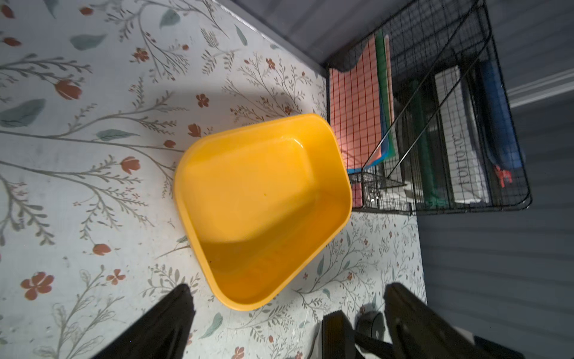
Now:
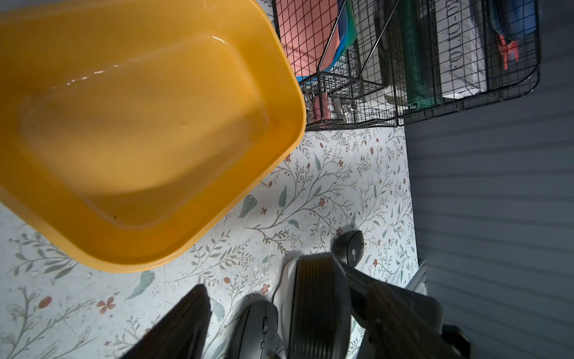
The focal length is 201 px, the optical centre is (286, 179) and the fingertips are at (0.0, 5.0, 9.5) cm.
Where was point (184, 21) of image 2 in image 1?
[279, 130]
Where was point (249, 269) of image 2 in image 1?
[288, 332]
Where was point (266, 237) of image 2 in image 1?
[304, 302]
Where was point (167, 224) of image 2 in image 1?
[243, 274]
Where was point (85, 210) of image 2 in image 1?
[198, 252]
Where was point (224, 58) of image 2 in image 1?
[296, 153]
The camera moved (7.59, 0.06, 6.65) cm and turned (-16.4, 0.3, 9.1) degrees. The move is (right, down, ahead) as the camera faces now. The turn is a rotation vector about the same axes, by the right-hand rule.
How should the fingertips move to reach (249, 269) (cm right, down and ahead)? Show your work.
Match in image 1: (288, 332)
Lens distortion: small
With the camera's turn undone = (288, 332) rotated by (16.4, -0.3, -9.1) degrees = (303, 254)
Parallax in x = 303 − 249 = 54 px
Pixels from centre = 303 − 286 = 17 px
Depth = (focal length × move right − pixels from centre × move ahead) ÷ parallax = (201 × 7.59 − 17 × 6.65) ÷ 54 = (1525.59 − 113.05) ÷ 54 = 1412.54 ÷ 54 = 26.2 cm
Right of the camera ≈ -4.9 cm
Down from the camera ≈ 11.1 cm
From the fingertips = (right, down, depth) − fingertips = (-4.9, 11.1, 26.2) − (0.0, 5.0, 9.5) = (-4.9, 6.1, 16.7) cm
If I closed now, would that point be between the fingertips? no
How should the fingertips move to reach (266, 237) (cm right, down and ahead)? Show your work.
Match in image 1: (304, 302)
Lens distortion: small
With the camera's turn undone = (304, 302) rotated by (16.4, -0.3, -9.1) degrees = (314, 230)
Parallax in x = 314 − 266 = 48 px
Pixels from centre = 314 − 286 = 28 px
Depth = (focal length × move right − pixels from centre × move ahead) ÷ parallax = (201 × 7.59 − 28 × 6.65) ÷ 48 = (1525.59 − 186.2) ÷ 48 = 1339.39 ÷ 48 = 27.9 cm
Right of the camera ≈ -2.7 cm
Down from the camera ≈ 7.6 cm
From the fingertips = (right, down, depth) − fingertips = (-2.7, 7.6, 27.9) − (0.0, 5.0, 9.5) = (-2.7, 2.6, 18.4) cm
If I closed now, would that point be between the fingertips? no
